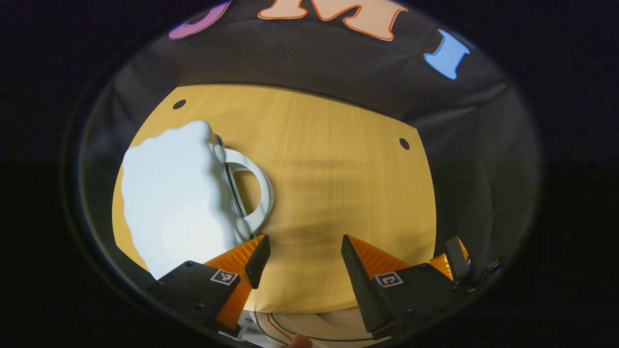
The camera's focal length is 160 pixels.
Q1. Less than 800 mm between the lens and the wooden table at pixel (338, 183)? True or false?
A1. True

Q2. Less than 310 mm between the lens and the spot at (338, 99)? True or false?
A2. False

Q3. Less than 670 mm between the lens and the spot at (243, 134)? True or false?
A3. True

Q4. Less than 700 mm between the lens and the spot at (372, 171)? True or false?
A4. True

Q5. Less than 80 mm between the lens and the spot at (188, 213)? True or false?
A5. False

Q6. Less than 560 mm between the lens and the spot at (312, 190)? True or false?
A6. True

